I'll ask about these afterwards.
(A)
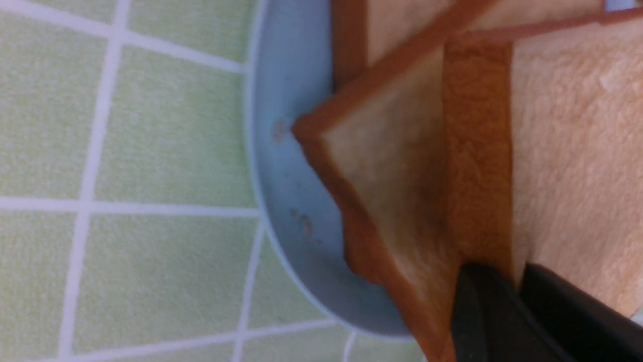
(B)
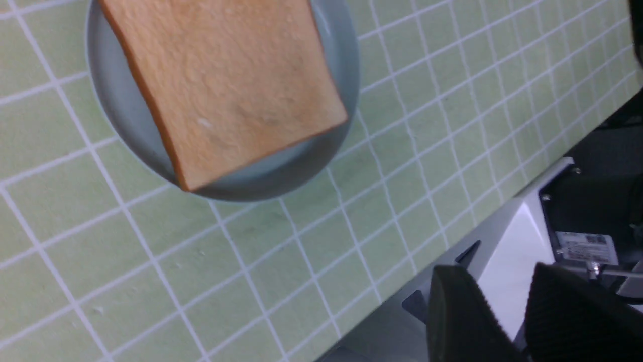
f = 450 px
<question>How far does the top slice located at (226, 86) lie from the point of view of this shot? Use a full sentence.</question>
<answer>The depth of the top slice located at (226, 86) is 26.5 centimeters.</answer>
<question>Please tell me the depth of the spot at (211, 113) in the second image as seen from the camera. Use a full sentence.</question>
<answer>From the lens, the spot at (211, 113) in the second image is about 26.2 centimeters away.</answer>
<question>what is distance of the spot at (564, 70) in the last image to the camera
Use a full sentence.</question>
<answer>From the lens, the spot at (564, 70) in the last image is about 56.8 centimeters away.</answer>
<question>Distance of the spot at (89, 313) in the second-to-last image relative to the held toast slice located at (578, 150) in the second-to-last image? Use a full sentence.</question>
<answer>A straight line from the held toast slice located at (578, 150) in the second-to-last image to the spot at (89, 313) in the second-to-last image would be 13.0 centimeters long.</answer>
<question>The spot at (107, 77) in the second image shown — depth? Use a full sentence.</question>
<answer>In camera coordinates, the spot at (107, 77) in the second image shown has a depth of 26.3 centimeters.</answer>
